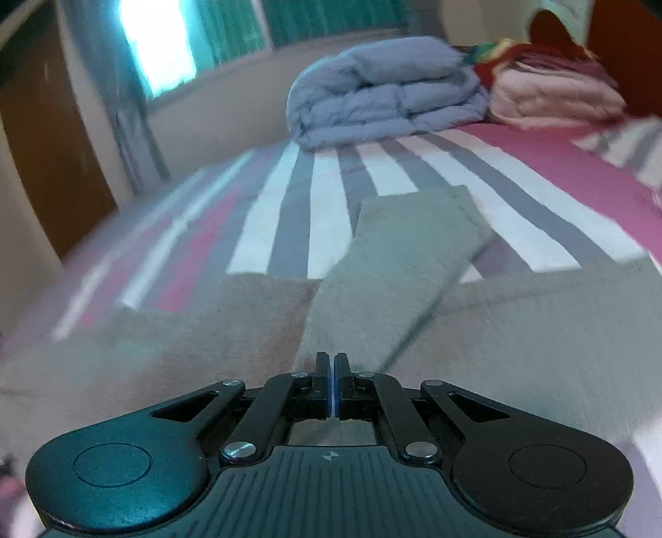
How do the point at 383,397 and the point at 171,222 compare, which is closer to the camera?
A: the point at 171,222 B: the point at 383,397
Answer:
B
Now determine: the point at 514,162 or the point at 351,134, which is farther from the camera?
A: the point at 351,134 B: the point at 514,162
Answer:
A
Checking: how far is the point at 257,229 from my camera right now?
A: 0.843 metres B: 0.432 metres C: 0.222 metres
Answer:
B
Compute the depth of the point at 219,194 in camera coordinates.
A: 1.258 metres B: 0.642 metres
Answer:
B
